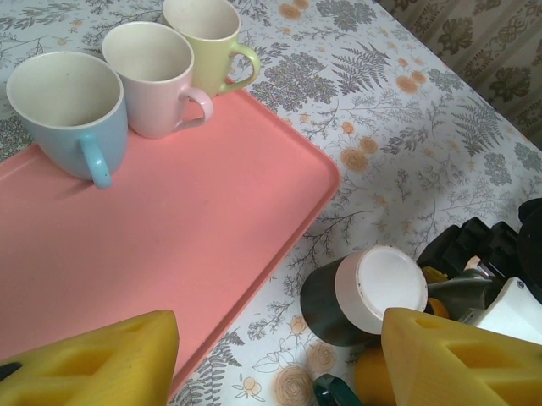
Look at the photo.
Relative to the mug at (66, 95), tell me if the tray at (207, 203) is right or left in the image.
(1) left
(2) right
2
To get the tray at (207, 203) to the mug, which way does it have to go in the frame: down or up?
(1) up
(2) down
1
